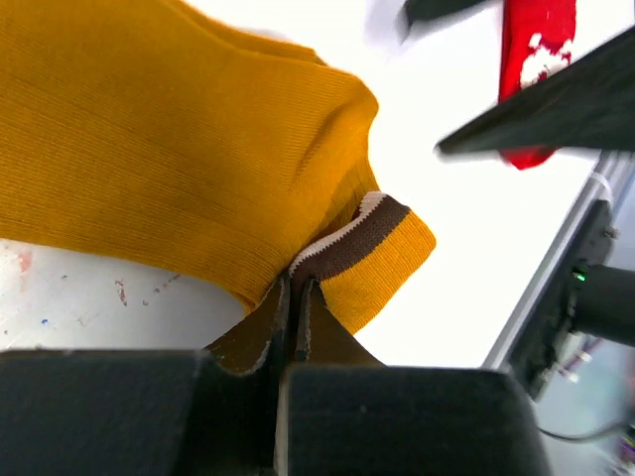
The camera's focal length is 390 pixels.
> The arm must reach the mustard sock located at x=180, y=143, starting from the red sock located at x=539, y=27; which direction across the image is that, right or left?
left
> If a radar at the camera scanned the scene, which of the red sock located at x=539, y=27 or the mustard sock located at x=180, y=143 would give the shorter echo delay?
the mustard sock
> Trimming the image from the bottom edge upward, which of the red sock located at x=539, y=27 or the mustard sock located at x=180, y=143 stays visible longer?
the red sock
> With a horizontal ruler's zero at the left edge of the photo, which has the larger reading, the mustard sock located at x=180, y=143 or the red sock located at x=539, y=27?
the red sock
